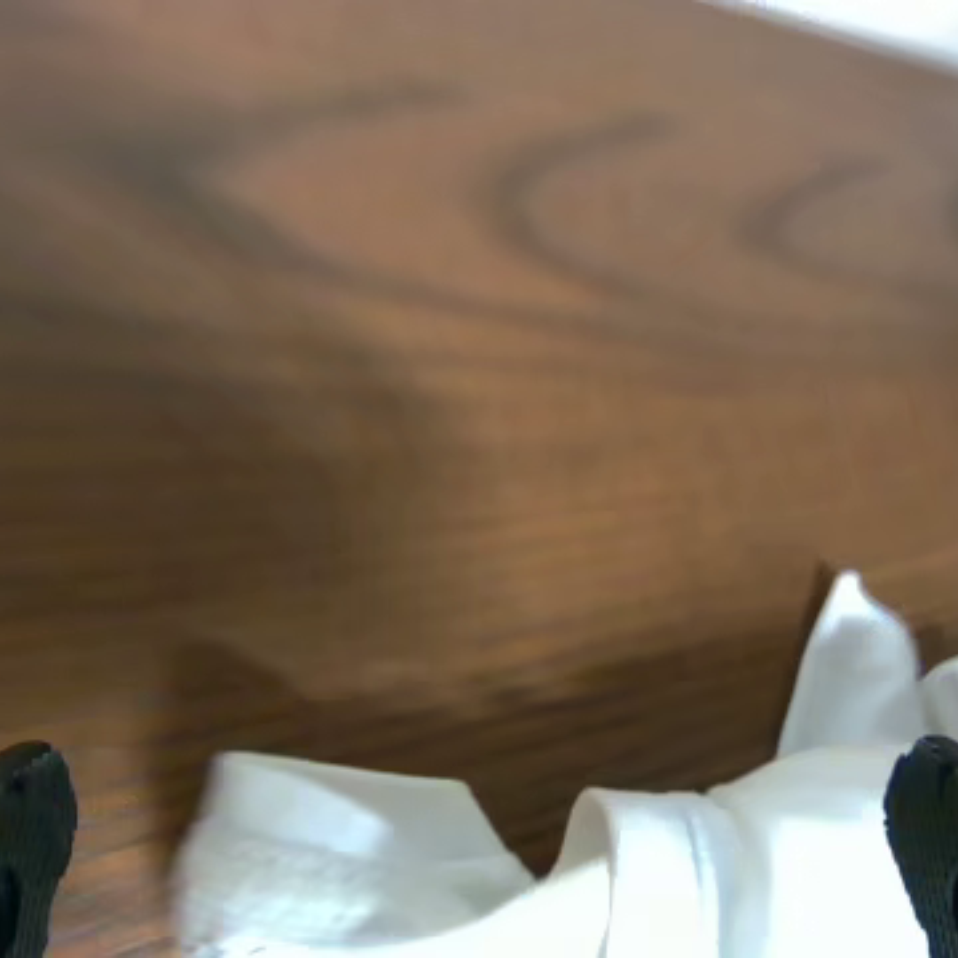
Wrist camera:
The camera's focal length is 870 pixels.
### How far is the white cloth at column 339, row 860 in front of your fingers, counting only the gripper's forward direction? (Unit: centimetres) Tell me briefly.
3.6cm from the fingertips.

### Which horizontal and vertical shift centers the end effector on the white cloth at column 339, row 860? (Unit: centimetres) Answer in a sentence.
Go 2.5cm left and 5.4cm down.

